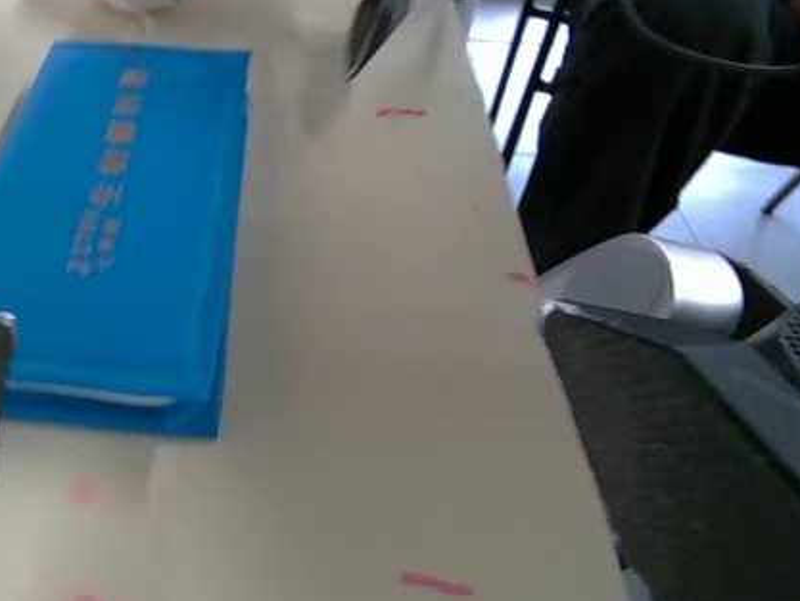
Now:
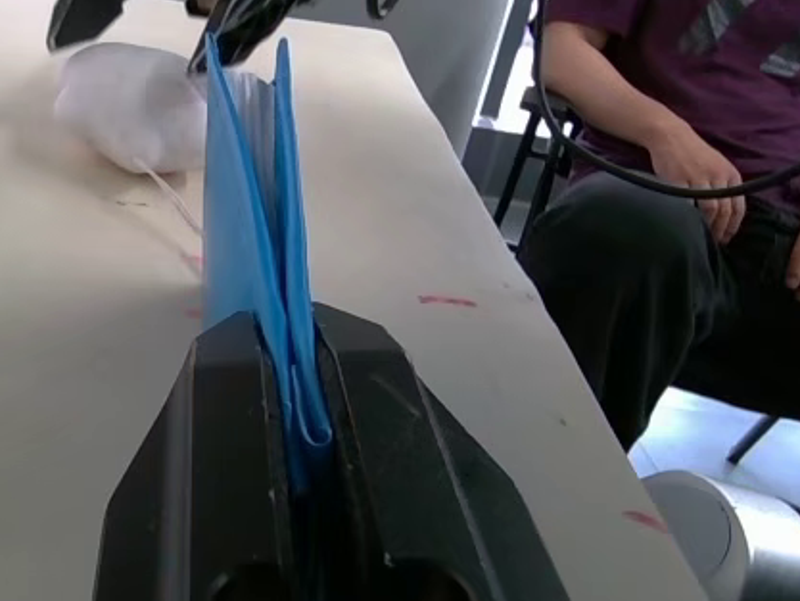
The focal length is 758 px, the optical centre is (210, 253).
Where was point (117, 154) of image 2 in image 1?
[113, 0]
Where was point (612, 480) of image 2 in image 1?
[500, 252]
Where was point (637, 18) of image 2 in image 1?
out of view
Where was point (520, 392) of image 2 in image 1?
[446, 187]
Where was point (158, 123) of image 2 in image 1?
out of view
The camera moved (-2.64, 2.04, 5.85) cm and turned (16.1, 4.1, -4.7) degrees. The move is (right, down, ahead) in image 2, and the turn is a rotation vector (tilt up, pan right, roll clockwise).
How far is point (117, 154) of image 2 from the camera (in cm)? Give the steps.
Match in image 1: (113, 0)
Lens distortion: small
With the camera's turn undone = (113, 0) rotated by (-16.1, -4.1, 4.7) degrees = (75, 211)
Shift in y = 211 - 154 = 57 px
Pixels from centre = 211 - 253 = -42 px
Depth = (focal length * move down - pixels from centre * move ahead) / shift = (758 * 2.04 - (-42) * 5.85) / 57 = (1546.32 - (-245.7)) / 57 = 1792.02 / 57 = 31.4 cm
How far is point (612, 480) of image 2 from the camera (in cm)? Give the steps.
Match in image 1: (500, 252)
Lens distortion: small
With the camera's turn undone = (500, 252) rotated by (-16.1, -4.1, 4.7) degrees = (441, 490)
Shift in x = 441 - 612 = -171 px
Pixels from centre = 441 - 210 = 231 px
Depth = (focal length * move right - pixels from centre * move ahead) / shift = (758 * (-2.64) - 231 * 5.85) / (-171) = (-2001.12 - 1351.35) / (-171) = -3352.47 / (-171) = 19.6 cm
